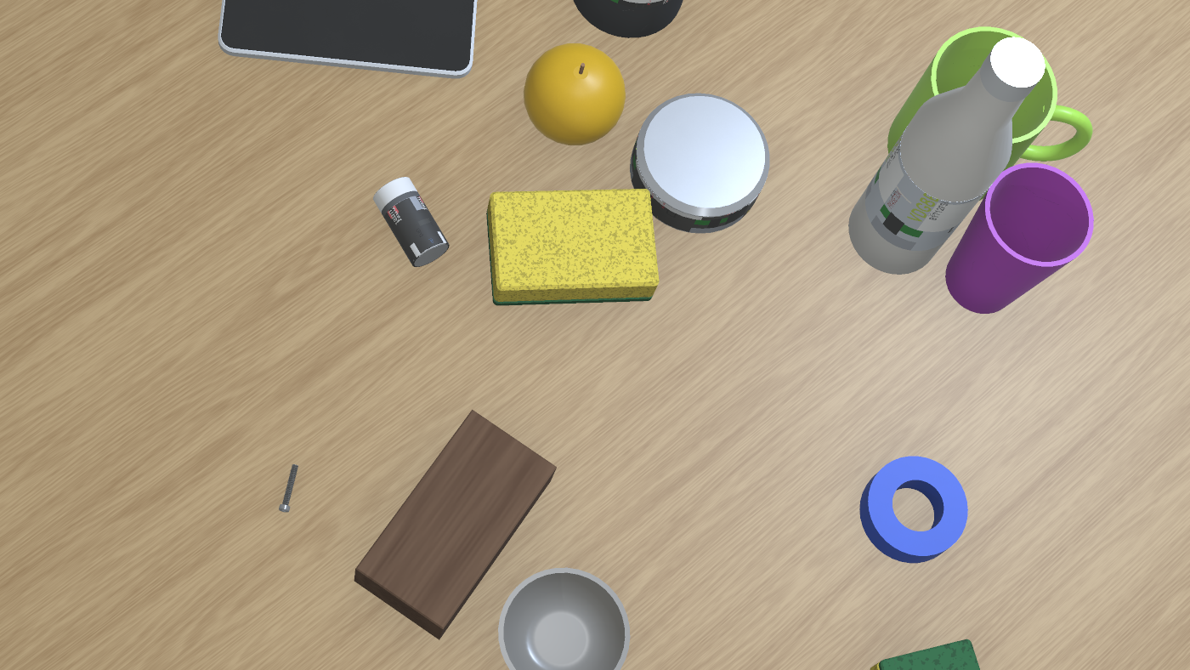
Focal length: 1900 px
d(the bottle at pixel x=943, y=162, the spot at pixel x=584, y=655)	35.0 cm
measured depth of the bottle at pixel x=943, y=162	107.9 cm
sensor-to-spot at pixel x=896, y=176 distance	112.6 cm
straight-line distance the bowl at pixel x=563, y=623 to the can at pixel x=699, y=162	29.8 cm
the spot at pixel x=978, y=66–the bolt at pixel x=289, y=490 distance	51.0 cm
